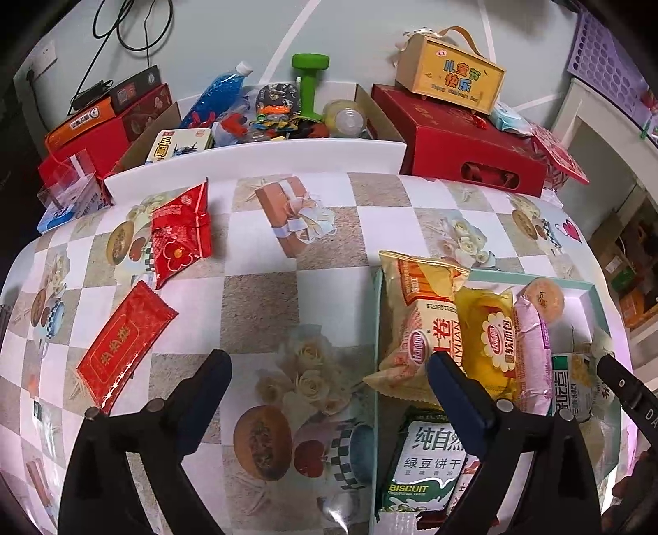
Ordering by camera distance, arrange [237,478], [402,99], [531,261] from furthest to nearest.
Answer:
[402,99] > [531,261] > [237,478]

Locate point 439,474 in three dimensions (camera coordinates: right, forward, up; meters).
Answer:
(0.063, 0.102, -0.108)

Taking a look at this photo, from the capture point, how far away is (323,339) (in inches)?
7.09

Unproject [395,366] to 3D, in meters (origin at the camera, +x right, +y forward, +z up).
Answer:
(0.035, 0.124, -0.044)

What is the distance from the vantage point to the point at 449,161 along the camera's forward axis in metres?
0.327

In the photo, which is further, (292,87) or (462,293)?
(292,87)

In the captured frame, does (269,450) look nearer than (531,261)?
Yes

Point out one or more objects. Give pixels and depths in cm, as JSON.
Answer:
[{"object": "green-and-white biscuit packet", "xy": [427, 461], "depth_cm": 10.6}, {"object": "mint-rimmed white tray", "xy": [535, 280], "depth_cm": 18.0}]

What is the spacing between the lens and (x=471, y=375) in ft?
0.417

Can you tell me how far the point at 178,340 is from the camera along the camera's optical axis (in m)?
0.169

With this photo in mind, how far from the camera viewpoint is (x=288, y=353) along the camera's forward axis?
0.173 m

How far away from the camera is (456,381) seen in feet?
0.264

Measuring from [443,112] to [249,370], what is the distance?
500 mm

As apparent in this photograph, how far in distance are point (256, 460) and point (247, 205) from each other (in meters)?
0.219

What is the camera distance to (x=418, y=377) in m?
0.118

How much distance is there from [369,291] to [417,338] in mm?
82

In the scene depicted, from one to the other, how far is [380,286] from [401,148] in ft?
0.651

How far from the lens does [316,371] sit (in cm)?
16.8
